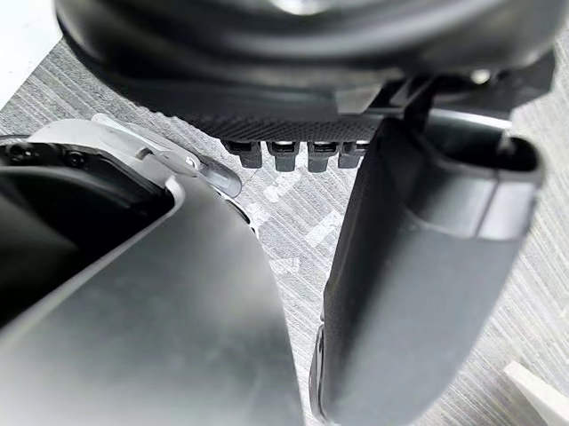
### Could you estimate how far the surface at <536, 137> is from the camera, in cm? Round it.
Approx. 78 cm

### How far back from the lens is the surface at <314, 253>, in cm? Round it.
Approx. 69 cm

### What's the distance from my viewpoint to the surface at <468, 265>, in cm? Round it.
Approx. 5 cm

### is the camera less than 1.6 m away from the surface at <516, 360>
Yes

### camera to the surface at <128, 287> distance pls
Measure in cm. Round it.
Approx. 7 cm

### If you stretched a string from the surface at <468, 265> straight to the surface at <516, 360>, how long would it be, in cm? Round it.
Approx. 134 cm

